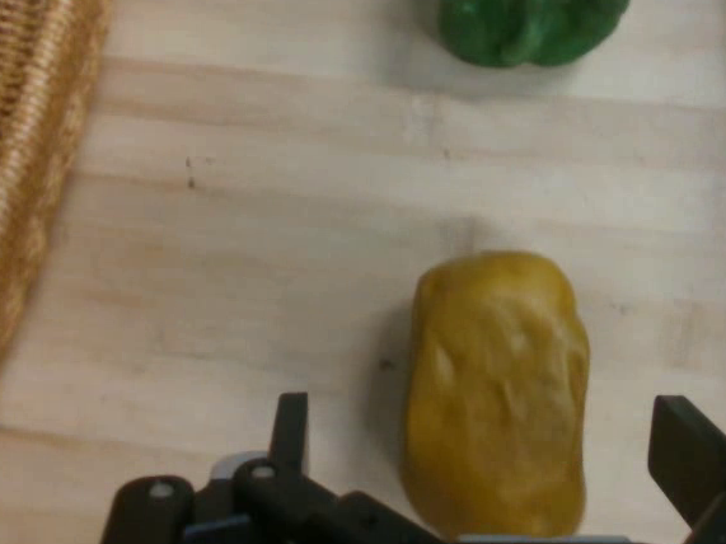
Find the potato. Give the pixel, then the depth in cm. [497, 394], 20.7 cm
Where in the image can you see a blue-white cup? I can't see the blue-white cup here.
